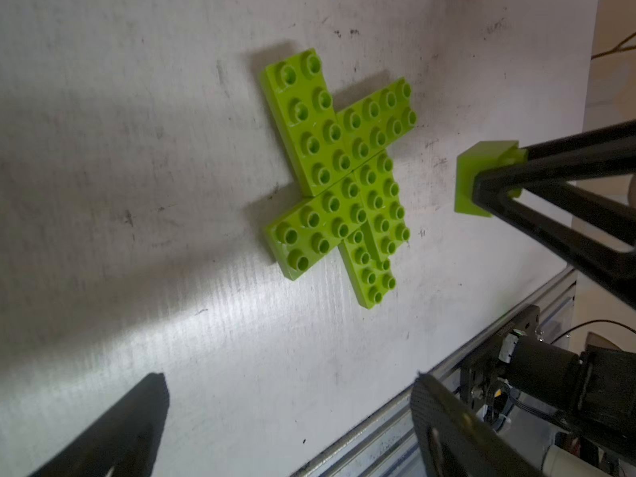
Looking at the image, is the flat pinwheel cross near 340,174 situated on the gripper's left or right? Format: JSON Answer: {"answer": "right"}
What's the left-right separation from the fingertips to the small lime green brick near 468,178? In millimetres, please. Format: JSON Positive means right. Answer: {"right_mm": 102}
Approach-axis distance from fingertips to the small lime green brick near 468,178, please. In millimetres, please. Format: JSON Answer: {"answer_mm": 87}
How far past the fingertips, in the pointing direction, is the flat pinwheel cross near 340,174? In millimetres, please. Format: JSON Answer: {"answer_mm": 90}
